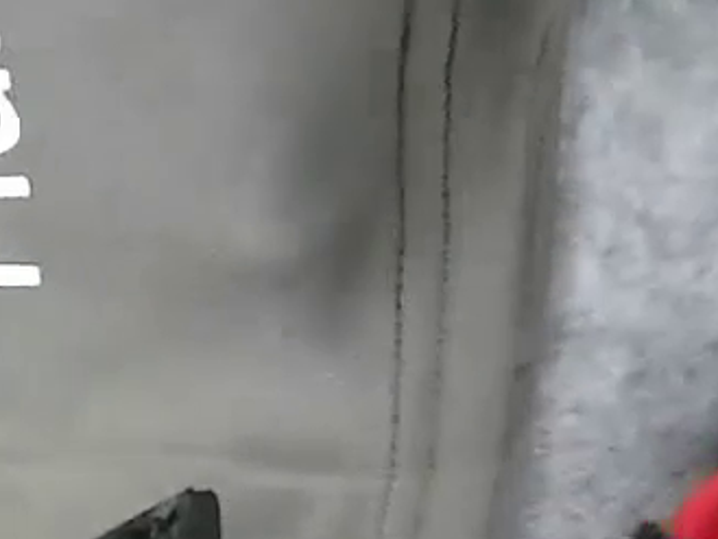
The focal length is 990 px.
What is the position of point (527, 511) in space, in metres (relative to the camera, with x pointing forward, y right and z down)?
(0.196, 0.033, 0.048)

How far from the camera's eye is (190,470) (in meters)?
0.188

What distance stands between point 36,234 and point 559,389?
0.096 m

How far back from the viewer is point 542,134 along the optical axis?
0.157 metres

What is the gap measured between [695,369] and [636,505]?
0.107ft

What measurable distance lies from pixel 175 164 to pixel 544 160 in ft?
0.189

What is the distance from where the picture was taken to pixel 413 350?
0.176 m

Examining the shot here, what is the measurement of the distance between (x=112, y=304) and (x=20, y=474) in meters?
0.046

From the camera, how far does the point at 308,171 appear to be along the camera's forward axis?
0.158 meters

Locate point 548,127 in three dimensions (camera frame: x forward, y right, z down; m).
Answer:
(0.157, 0.029, -0.021)

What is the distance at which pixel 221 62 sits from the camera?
149 mm

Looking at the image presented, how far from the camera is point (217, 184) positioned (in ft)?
0.521

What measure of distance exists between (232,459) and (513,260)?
2.57 inches

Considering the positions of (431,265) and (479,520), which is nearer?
(431,265)

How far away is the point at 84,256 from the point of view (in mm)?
164

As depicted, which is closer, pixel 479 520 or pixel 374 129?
pixel 374 129

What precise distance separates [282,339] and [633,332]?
60 millimetres

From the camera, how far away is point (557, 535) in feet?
0.654

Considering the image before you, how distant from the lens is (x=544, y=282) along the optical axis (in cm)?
17.0

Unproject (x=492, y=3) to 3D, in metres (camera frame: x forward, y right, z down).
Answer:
(0.147, 0.019, -0.038)

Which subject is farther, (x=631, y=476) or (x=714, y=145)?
(x=631, y=476)
